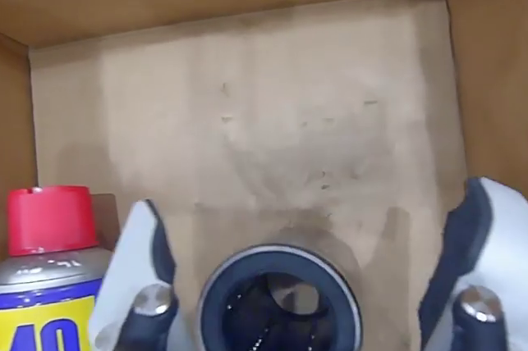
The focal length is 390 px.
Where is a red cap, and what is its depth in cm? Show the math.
Location: (46, 221)
Endpoints: (47, 187), (54, 252)
Apparent span = sqrt((54 - 47)^2 + (252 - 187)^2) = 65 px
True span ≈ 2.6 cm
Depth = focal length * true span / apparent span = 390 * 2.6 / 65 = 15.6 cm
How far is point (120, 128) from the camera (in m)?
0.20
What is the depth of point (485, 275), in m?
0.08
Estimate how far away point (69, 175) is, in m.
0.20
